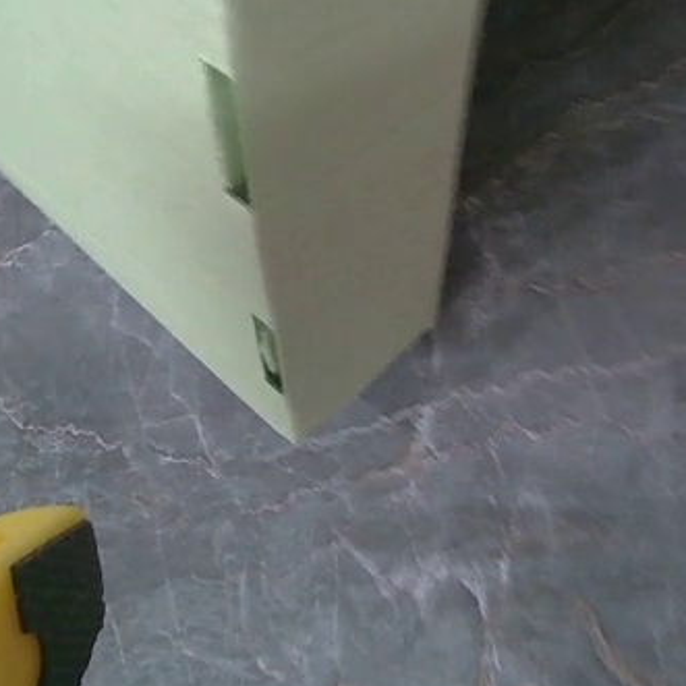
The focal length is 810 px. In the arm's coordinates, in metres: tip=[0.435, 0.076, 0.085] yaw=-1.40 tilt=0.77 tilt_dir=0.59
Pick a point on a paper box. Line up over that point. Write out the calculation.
Paper box: pixel (214, 61)
Spot straight below the gripper: (559, 503)
Gap right in the image ≈ -0.013 m
Gap up in the image ≈ 0.049 m
Image right, in the arm's axes = (cos(yaw), sin(yaw)) = (cos(-1.40), sin(-1.40)) = (0.170, -0.985)
Image up, in the arm's axes = (-sin(yaw), cos(yaw)) = (0.985, 0.170)
Move = gap right * image right + gap up * image up = -0.013 * (0.170, -0.985) + 0.049 * (0.985, 0.170) = (0.046, 0.021) m
Goal = tip + move = (0.435, 0.076) + (0.046, 0.021) = (0.481, 0.097) m
Length of the move = sqrt(0.046^2 + 0.021^2) = 0.051 m
Already lined up (within 0.02 m)? 0.051 >= 0.02, so no
